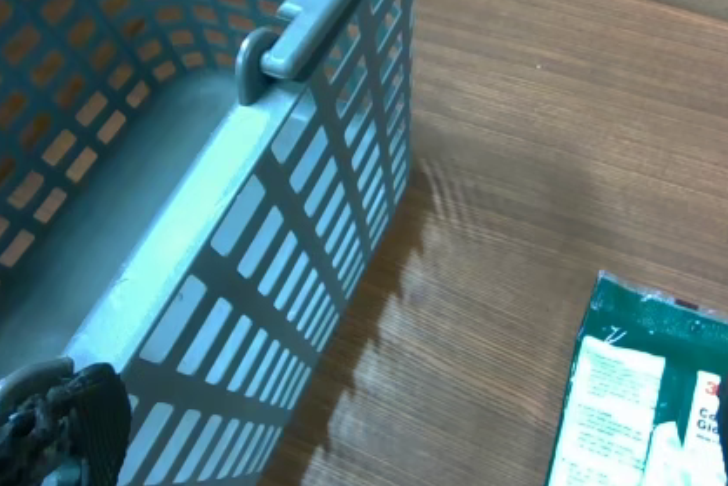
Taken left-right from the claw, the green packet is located 15.1 centimetres right.
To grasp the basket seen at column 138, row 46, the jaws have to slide left.
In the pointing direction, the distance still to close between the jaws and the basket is 35.8 centimetres.
